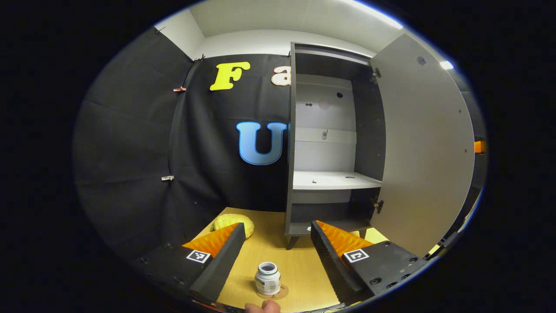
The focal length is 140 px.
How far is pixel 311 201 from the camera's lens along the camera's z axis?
665 millimetres

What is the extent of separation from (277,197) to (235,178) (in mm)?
301

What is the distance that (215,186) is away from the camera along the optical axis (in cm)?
85.1

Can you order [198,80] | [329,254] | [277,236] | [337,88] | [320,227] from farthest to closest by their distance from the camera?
1. [198,80]
2. [337,88]
3. [277,236]
4. [320,227]
5. [329,254]

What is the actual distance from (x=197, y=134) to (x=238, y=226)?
2.813ft

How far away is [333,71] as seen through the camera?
53.2 cm

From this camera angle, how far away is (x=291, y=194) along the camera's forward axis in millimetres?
401

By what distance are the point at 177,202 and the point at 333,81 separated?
1.347m

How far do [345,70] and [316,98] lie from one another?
241 mm

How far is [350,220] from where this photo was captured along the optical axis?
0.467 metres

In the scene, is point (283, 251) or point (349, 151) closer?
point (283, 251)

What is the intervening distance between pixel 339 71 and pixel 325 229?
755mm

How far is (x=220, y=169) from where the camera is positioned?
32.95 inches

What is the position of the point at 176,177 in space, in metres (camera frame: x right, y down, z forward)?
(-0.695, 0.152, 0.767)

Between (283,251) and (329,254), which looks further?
(283,251)

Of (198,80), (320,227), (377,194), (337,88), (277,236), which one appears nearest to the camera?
(320,227)

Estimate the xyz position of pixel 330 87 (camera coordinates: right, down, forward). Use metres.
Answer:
(0.294, -0.440, 0.631)

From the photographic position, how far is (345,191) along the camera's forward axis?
65.9 centimetres

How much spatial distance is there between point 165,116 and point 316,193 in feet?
3.456

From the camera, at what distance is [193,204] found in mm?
834

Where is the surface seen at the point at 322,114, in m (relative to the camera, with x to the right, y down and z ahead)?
(0.229, -0.248, 0.646)

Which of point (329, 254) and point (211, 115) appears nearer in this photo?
point (329, 254)

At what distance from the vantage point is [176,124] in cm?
74.0
